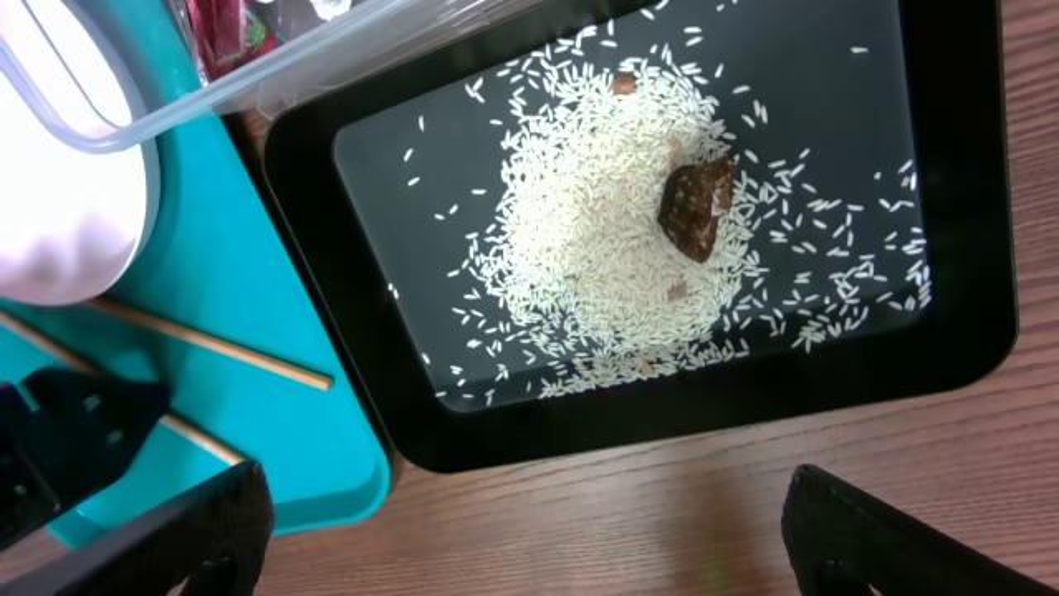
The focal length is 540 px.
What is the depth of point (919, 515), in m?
0.277
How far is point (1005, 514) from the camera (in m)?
0.267
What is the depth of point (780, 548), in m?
0.300
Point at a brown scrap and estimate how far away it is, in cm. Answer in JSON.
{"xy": [700, 184], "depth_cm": 21.7}
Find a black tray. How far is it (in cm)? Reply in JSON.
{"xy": [924, 356], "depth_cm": 23.5}
